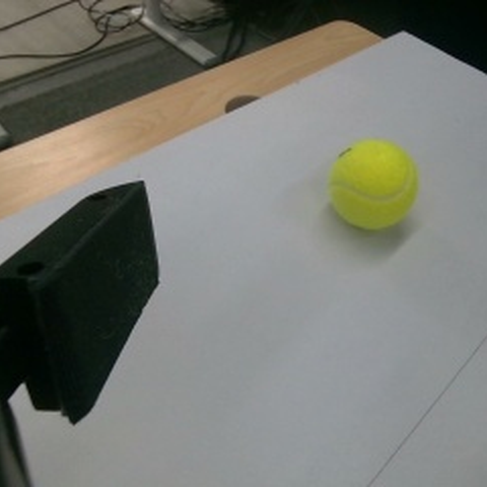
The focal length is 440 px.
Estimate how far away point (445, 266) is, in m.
0.33
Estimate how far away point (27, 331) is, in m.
0.07
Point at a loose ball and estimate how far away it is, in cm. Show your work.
Location: (374, 183)
Endpoints: (373, 138), (373, 230)
Span in pixels = 230 - 138 = 92 px
Physical span ≈ 6.5 cm
Depth = focal length · physical span / span in pixels = 440 · 6.5 / 92 = 31.1 cm
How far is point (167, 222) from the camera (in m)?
0.33
